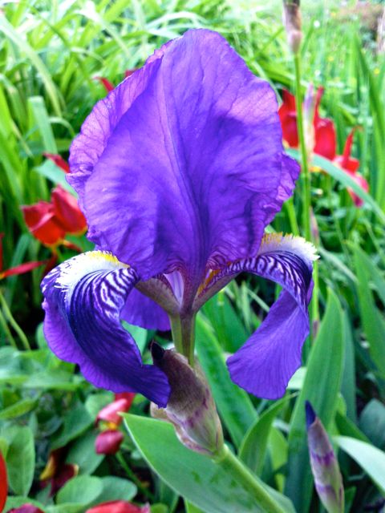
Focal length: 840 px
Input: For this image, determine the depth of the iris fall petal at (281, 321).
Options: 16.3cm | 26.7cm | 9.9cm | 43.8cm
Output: 26.7cm
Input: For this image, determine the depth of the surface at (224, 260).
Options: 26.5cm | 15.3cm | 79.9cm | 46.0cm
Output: 26.5cm
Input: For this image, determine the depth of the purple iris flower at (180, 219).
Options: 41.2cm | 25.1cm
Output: 25.1cm
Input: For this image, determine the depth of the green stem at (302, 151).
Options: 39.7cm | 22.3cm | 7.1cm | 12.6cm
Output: 39.7cm
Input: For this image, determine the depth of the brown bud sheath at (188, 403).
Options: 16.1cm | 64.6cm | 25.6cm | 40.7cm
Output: 25.6cm
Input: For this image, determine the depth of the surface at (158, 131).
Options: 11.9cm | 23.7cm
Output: 23.7cm
